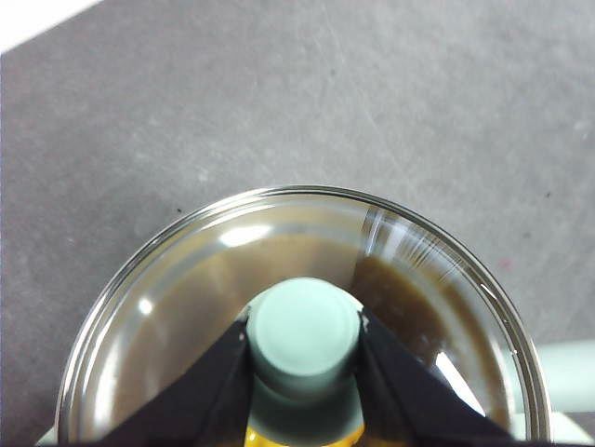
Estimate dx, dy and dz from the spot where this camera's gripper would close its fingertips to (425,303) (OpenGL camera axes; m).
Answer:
(0.046, -0.001, -0.042)

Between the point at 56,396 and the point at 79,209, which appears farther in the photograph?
the point at 79,209

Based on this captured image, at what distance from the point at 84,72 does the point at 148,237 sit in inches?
8.59

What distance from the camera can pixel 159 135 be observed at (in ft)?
1.310

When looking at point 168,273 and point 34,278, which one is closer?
point 168,273

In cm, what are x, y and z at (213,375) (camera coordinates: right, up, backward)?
(-1.9, -3.1, -8.6)

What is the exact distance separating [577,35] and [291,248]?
521 mm

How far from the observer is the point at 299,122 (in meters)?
0.416

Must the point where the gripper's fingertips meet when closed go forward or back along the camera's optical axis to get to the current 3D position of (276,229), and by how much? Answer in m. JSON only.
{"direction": "forward", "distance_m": 0.055}

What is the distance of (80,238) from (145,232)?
0.050 m

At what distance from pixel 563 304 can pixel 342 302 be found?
29.2 centimetres

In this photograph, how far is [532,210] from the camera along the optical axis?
371mm

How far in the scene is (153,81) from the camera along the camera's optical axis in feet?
1.428

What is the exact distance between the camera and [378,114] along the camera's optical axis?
1.398 feet

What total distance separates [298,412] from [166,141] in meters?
0.341

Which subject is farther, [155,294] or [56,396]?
[56,396]

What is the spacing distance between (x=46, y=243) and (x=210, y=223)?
0.774 ft

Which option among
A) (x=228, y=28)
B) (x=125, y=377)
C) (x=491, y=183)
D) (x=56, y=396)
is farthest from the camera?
(x=228, y=28)

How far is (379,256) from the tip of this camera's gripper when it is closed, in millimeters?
61

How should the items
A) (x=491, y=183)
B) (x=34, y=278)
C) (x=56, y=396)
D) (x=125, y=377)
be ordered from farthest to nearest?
1. (x=491, y=183)
2. (x=34, y=278)
3. (x=56, y=396)
4. (x=125, y=377)

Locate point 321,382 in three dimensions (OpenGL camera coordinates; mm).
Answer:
(4, -37, -98)

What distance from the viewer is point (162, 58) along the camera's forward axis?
0.455 metres

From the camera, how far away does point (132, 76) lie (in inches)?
17.25

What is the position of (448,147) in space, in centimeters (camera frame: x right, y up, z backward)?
(13.8, 7.3, -40.6)

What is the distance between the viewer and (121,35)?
471 mm

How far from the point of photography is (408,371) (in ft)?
0.281

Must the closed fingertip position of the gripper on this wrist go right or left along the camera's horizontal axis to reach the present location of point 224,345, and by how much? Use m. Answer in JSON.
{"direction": "left", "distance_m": 0.020}
